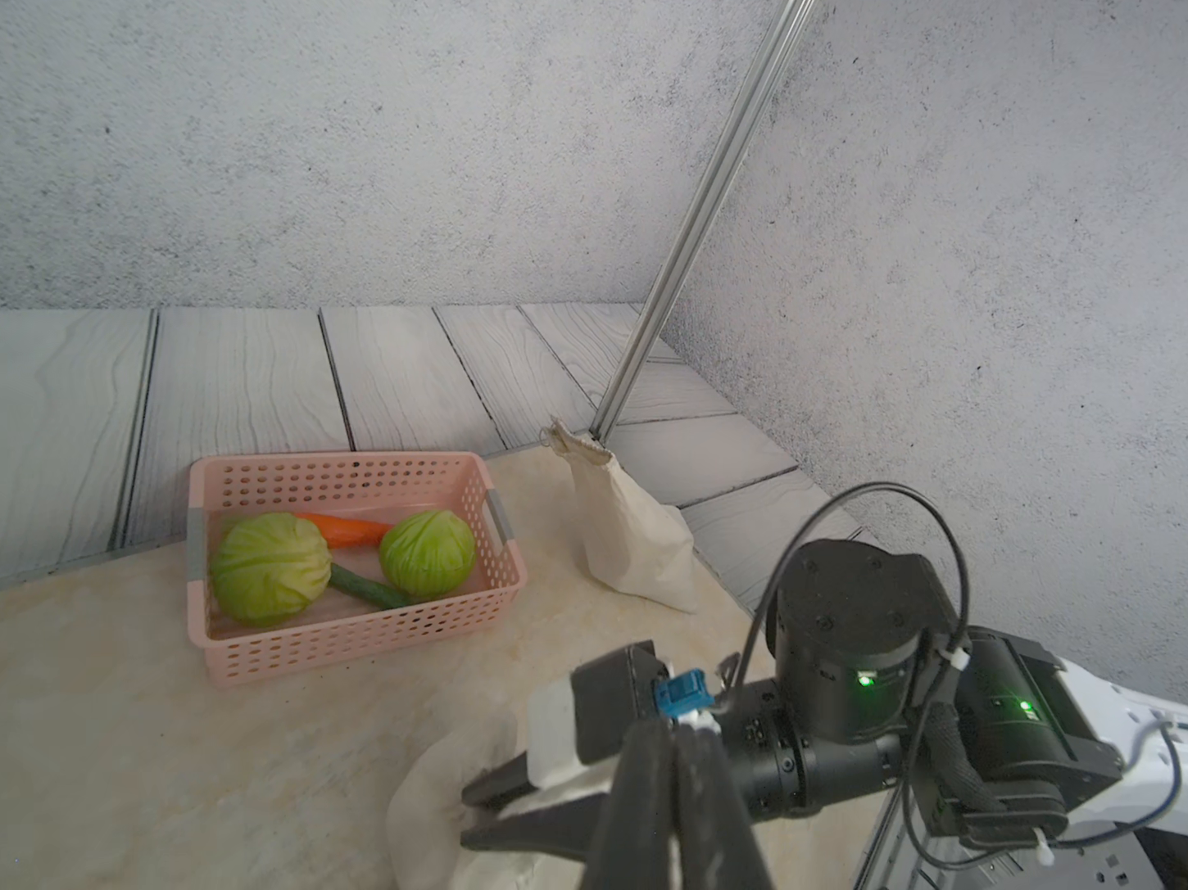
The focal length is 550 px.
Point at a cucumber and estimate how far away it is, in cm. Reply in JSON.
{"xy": [350, 577], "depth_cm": 57.9}
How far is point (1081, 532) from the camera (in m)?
0.641
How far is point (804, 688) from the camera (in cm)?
22.0
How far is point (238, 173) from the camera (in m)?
0.452
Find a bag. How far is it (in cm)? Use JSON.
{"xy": [633, 530], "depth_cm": 66.6}
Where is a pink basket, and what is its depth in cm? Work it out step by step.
Location: (355, 485)
Edge pixels: (350, 453), (359, 656)
Apparent span = √((359 - 350)² + (656 - 453)²) = 203 px
Physical span ≈ 21.6 cm
Distance = focal length × physical span / apparent span = 550 × 21.6 / 203 = 58.5 cm
